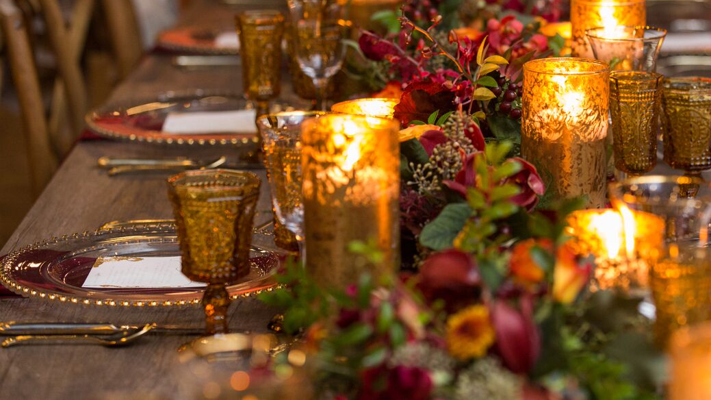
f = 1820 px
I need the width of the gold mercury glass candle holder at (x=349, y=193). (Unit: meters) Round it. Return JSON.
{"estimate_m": 0.1}
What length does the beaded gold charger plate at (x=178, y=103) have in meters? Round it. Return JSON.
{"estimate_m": 0.4}
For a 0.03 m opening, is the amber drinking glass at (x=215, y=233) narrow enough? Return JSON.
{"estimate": false}
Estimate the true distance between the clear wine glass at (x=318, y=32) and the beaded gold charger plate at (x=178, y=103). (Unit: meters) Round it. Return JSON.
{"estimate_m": 0.6}
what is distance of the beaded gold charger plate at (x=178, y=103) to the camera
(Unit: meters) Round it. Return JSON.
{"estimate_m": 3.0}
